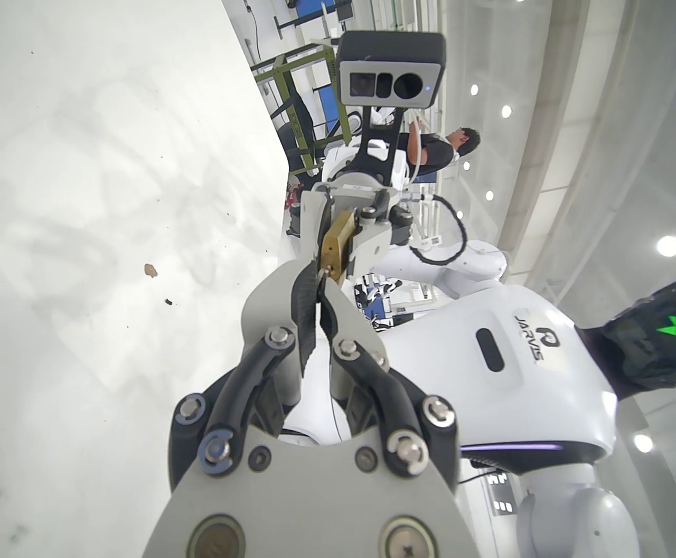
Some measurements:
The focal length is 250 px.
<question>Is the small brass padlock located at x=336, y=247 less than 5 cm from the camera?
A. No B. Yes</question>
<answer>A</answer>
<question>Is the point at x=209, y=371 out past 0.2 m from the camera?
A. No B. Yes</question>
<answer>B</answer>
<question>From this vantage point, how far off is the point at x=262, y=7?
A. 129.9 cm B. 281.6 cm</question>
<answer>B</answer>
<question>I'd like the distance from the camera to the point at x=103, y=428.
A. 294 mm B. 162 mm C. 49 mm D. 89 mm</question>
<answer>B</answer>
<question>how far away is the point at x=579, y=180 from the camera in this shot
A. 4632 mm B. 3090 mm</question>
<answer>B</answer>
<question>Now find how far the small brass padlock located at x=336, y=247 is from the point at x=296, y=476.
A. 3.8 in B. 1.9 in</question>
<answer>A</answer>
